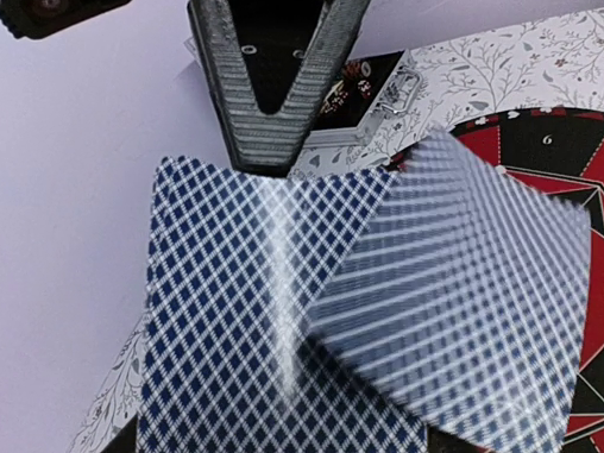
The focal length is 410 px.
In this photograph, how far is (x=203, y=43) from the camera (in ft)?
0.35

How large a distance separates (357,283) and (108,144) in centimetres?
56.3

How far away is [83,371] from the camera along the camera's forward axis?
0.51 m

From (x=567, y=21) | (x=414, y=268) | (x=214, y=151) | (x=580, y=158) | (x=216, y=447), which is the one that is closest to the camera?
(x=216, y=447)

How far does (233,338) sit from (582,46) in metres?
0.59

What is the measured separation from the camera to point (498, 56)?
514 mm

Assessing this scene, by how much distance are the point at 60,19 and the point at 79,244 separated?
0.46 m

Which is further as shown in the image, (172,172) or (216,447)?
(172,172)

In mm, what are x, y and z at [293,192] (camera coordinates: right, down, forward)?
(-2, -9, 101)

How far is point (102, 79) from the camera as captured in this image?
0.54m

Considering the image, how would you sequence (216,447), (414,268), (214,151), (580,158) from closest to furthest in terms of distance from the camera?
1. (216,447)
2. (414,268)
3. (580,158)
4. (214,151)

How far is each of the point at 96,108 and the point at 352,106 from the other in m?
0.39

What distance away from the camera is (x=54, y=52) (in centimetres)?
47.1

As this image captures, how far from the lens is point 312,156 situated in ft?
2.02

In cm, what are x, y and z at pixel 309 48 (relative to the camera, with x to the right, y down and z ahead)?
(0.2, -5.2, 11.1)

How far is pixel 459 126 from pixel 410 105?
0.364ft

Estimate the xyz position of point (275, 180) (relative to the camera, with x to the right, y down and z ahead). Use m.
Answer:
(-0.007, -0.012, 0.103)

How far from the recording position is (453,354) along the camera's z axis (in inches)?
2.98

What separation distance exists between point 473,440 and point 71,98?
0.61m

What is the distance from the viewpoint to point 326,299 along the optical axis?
0.09 metres

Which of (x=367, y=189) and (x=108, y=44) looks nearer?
(x=367, y=189)

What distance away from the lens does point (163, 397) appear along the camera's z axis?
6.9 cm

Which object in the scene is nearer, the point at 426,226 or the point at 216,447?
the point at 216,447
